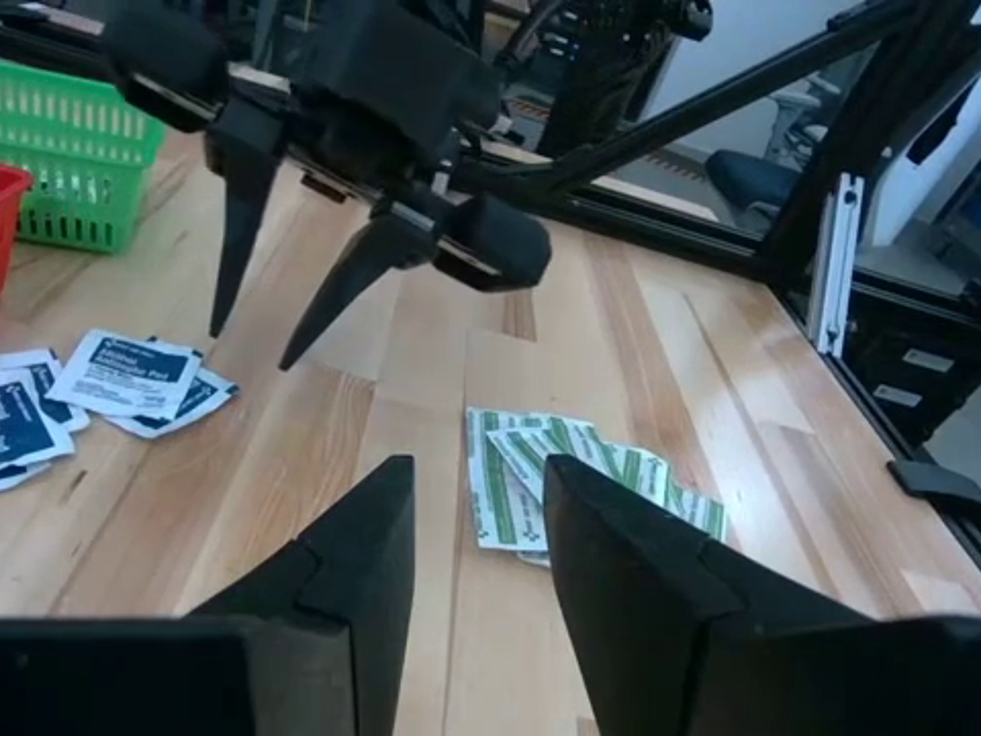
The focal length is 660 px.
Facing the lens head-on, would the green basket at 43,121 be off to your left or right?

right

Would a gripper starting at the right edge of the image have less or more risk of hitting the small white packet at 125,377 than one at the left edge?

less

